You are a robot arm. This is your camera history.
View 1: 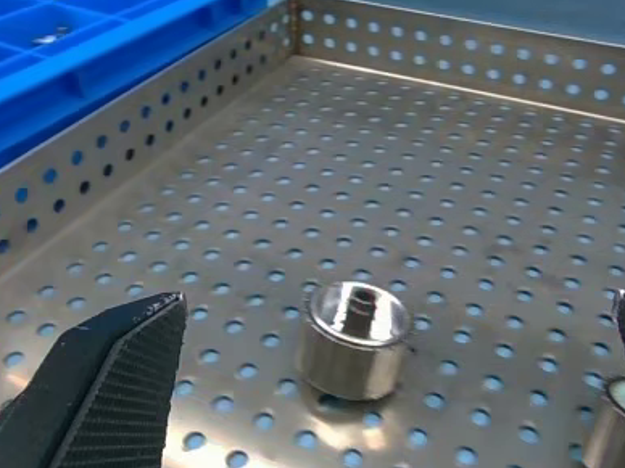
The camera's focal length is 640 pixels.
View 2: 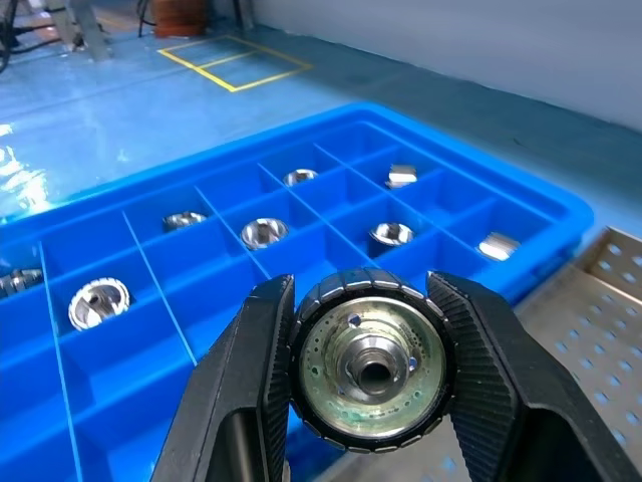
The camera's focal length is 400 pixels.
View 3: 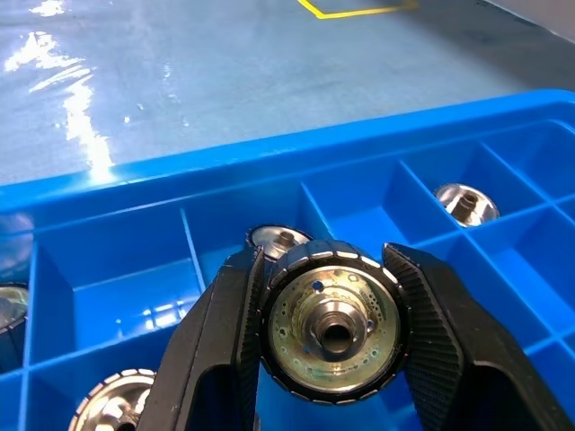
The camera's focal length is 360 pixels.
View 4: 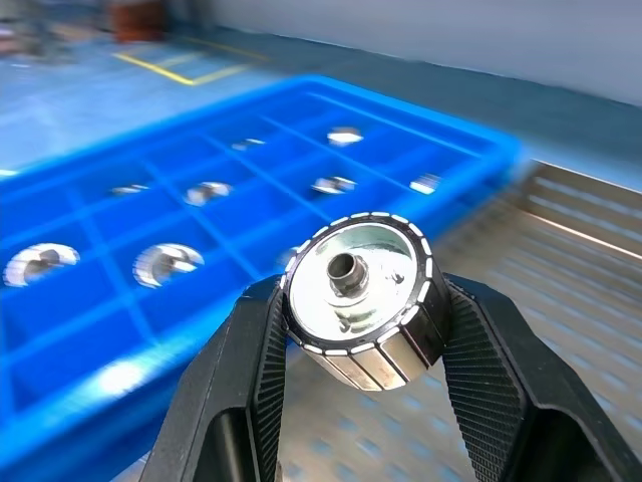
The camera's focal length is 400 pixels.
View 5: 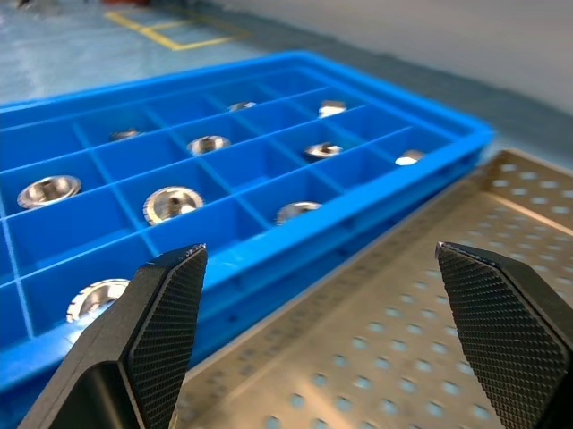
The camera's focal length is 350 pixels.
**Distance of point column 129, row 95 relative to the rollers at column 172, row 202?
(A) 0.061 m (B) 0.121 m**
B

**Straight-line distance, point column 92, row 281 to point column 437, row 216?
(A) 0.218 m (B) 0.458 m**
A

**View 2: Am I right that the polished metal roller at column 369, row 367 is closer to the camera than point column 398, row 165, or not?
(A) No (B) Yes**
B

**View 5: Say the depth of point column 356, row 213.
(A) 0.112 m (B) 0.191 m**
B

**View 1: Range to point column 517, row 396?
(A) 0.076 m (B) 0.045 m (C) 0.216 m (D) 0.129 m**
C

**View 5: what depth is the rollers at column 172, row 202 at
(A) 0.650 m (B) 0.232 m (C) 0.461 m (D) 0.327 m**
B

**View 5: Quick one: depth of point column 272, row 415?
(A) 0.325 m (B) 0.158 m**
B

